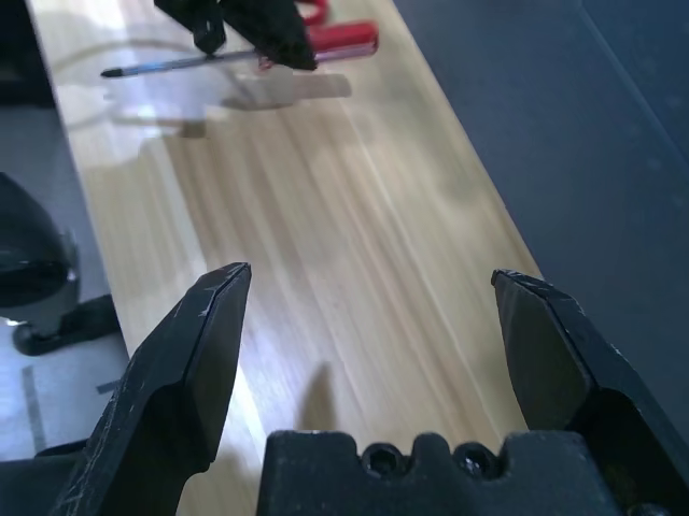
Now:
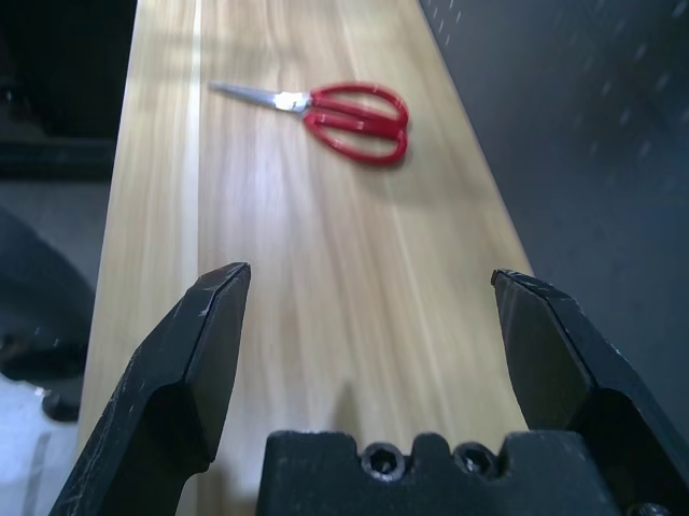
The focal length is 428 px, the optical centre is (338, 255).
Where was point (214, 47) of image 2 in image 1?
out of view
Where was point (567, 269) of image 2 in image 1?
[478, 99]
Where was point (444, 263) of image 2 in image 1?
[378, 112]
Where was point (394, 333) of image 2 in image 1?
[349, 175]
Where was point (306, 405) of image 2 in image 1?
[292, 240]
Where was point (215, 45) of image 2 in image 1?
out of view
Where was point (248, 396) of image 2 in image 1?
[243, 241]
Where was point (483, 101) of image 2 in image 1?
out of view
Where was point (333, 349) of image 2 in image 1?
[302, 195]
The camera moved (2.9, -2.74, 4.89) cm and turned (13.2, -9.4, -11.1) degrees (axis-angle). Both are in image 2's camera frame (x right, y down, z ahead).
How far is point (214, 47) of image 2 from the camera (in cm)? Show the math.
Same point in image 1: out of view, so can't triangulate
Estimated depth ≈ 35.9 cm
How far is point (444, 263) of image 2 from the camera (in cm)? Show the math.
Same point in image 1: (378, 112)
Lens distortion: small
With the camera's turn undone = (378, 112) rotated by (-13.2, 9.4, 11.1) degrees = (464, 229)
Disparity in y = 229 - 263 = -34 px
Pixels from centre = 229 - 255 = -26 px
Depth = (focal length * move down - pixels from centre * move ahead) / disparity = (428 * (-2.74) - (-26) * 4.89) / (-34) = (-1172.72 - (-127.14)) / (-34) = -1045.58 / (-34) = 30.8 cm
